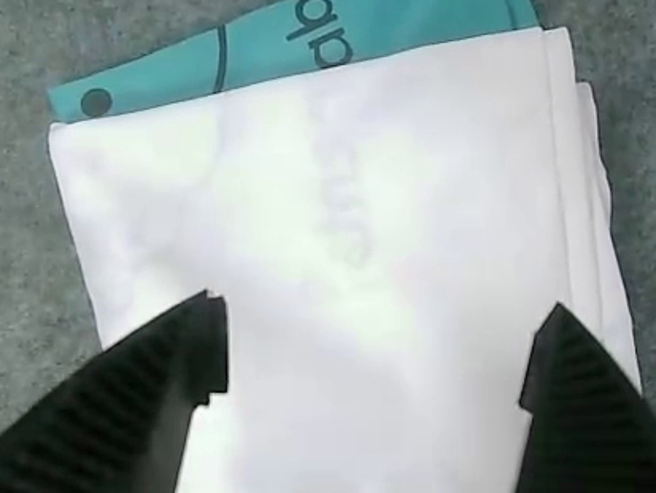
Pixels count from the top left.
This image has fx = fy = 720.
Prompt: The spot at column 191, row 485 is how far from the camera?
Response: About 8.9 inches

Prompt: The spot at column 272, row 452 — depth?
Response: About 9.0 inches

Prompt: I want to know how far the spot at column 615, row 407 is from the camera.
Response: About 4.2 inches

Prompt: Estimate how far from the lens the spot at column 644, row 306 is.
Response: About 10.9 inches

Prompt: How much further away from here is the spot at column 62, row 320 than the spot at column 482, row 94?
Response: About 1.5 inches

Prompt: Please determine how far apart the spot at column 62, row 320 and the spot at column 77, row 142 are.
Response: About 2.8 inches

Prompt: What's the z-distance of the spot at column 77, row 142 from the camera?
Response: About 8.9 inches

